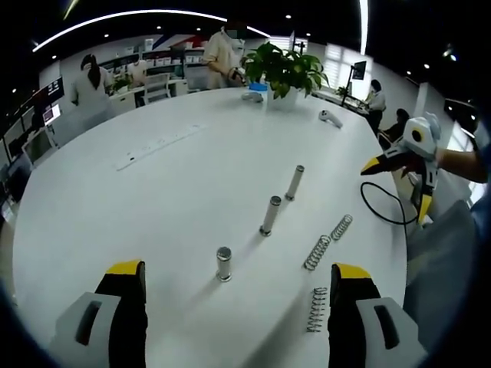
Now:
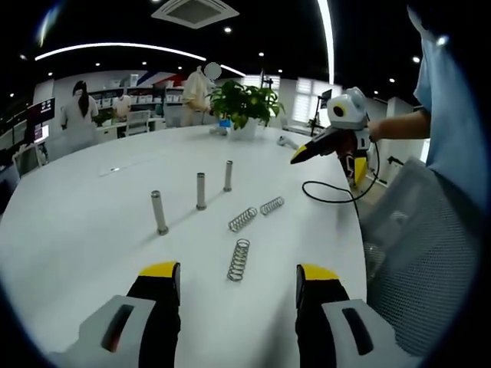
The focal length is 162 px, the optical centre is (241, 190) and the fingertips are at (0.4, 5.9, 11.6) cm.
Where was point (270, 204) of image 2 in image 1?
[340, 226]
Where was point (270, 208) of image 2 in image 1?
[340, 231]
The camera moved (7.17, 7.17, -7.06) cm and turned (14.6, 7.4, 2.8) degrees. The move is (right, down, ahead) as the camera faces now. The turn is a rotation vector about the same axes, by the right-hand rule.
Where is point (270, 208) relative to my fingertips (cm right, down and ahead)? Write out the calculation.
In image 1: (340, 231)
Lens distortion: too large to triangulate
Depth by eye ~ 25.7 cm
Right of the camera = (x - centre x) * depth / focal length = (270 - 241) * 25.7 / 162 = 4.6 cm
Down from the camera = (y - centre y) * depth / focal length = (208 - 190) * 25.7 / 162 = 2.9 cm
Offset = (right, down, depth) - fingertips = (4.6, 2.9, 25.7) - (0.4, 5.9, 11.6) = (4.2, -3.0, 14.1) cm
Would the fingertips close on that exact spot? no
